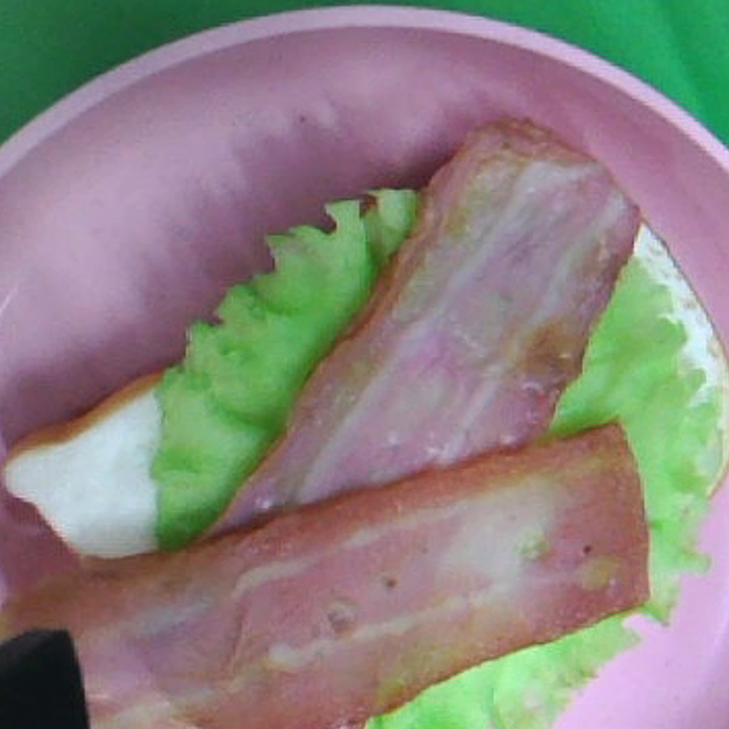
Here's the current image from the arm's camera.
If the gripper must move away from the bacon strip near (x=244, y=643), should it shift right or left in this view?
right
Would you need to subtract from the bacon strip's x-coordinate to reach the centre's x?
no
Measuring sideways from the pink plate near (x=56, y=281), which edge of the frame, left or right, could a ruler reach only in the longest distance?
right
